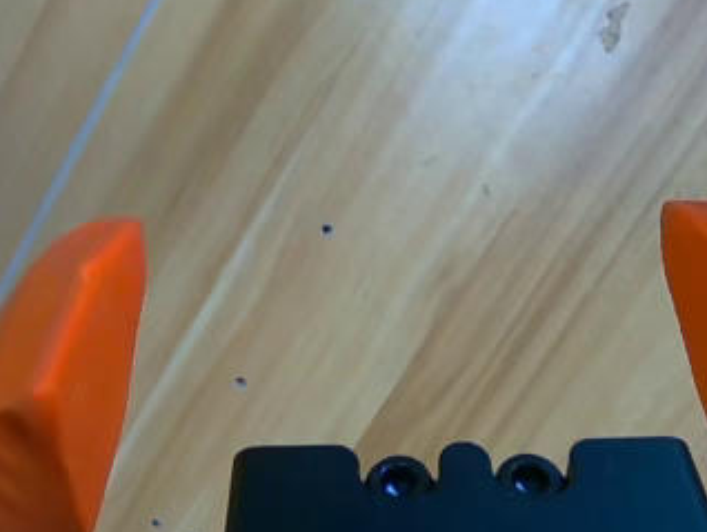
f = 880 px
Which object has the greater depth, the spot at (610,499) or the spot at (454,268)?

Of the spot at (610,499) and the spot at (454,268), the one with the larger depth is the spot at (454,268).

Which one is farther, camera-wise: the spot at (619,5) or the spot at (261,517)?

When the spot at (619,5) and the spot at (261,517) are compared by camera distance, the farther is the spot at (619,5).

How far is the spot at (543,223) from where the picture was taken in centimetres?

The spot at (543,223) appears at a camera distance of 32.0 cm.

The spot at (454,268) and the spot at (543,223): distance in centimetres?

The spot at (543,223) lies at a distance from the spot at (454,268) of about 3.6 cm.

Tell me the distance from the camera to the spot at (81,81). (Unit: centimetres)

In camera coordinates, the spot at (81,81) has a depth of 28.9 cm.

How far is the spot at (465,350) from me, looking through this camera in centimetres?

From the viewpoint of this photo, the spot at (465,350) is 33.5 cm away.

